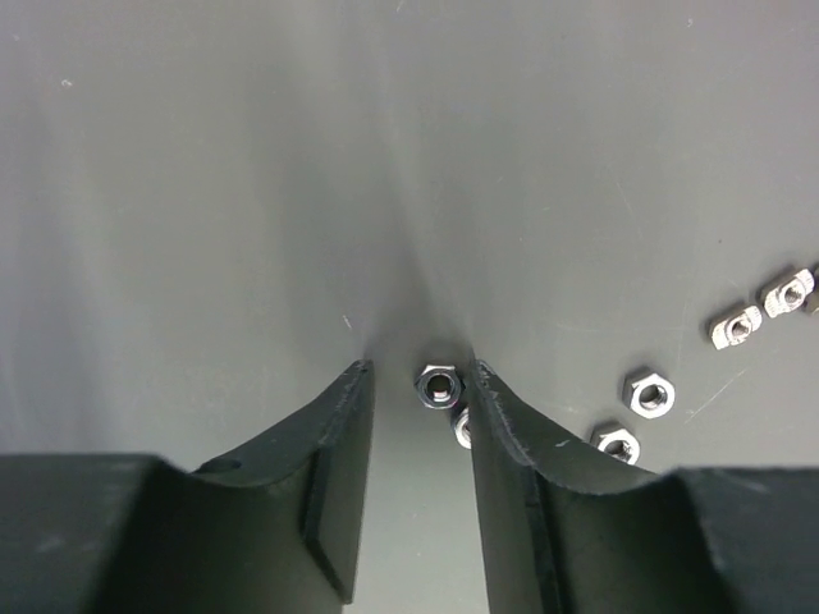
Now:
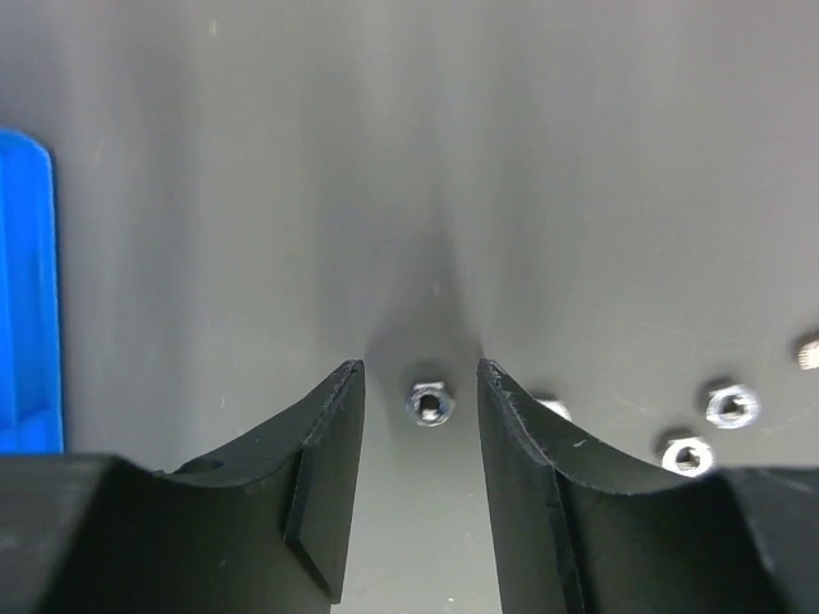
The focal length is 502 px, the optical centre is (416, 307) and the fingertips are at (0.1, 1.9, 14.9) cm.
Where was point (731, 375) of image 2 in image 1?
[649, 364]
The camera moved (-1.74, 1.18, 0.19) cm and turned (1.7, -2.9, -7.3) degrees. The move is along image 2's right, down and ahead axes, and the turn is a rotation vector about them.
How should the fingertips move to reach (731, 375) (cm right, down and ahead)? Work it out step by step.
Same point in image 1: (649, 364)
Lens distortion: small
With the camera's turn undone = (649, 364) rotated by (-1.7, 2.9, 7.3) degrees = (671, 412)
Shift in x = 671 − 731 = -60 px
Pixels from centre = 671 − 416 = 255 px
Depth = (focal length × move right − pixels from centre × move ahead) / shift = (502 × (-1.74) − 255 × 0.19) / (-60) = (-873.48 − 48.45) / (-60) = -921.93 / (-60) = 15.4 cm
Right of the camera = (x − centre x) × depth / focal length = (731 − 416) × 15.4 / 502 = 9.7 cm
Down from the camera = (y − centre y) × depth / focal length = (375 − 307) × 15.4 / 502 = 2.1 cm
From the fingertips = (right, down, depth) − fingertips = (9.7, 2.1, 15.4) − (0.1, 1.9, 14.9) = (9.6, 0.2, 0.5) cm
Would the fingertips close on that exact spot? no
